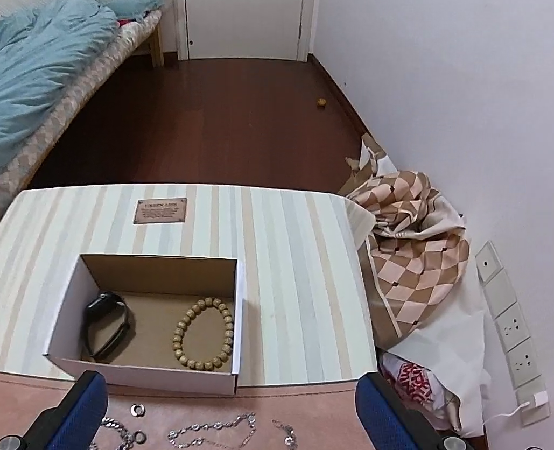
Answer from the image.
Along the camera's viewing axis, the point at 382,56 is 1.24 m out.
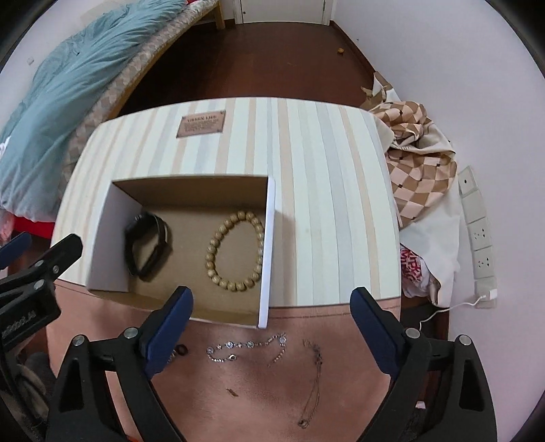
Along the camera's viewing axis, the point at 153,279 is 0.21 m out.
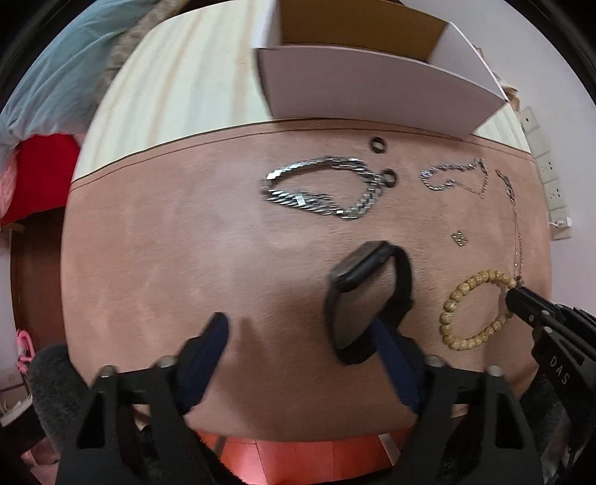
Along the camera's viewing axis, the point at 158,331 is 0.14 m out.
